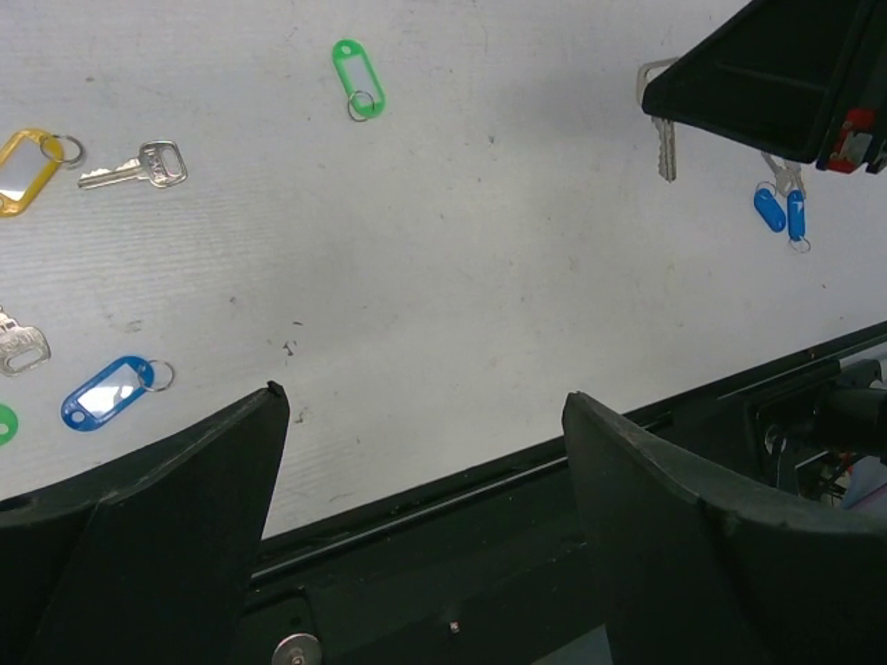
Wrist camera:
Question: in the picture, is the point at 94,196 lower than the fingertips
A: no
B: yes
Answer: A: no

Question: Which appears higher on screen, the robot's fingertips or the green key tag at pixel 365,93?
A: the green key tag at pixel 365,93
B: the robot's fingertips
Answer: A: the green key tag at pixel 365,93

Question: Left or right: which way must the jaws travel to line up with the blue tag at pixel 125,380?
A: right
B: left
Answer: B: left

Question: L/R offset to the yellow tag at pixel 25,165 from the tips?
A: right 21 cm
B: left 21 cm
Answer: B: left 21 cm

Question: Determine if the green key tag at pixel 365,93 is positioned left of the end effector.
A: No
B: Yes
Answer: B: Yes

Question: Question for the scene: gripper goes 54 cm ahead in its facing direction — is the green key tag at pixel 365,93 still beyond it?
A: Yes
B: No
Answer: B: No

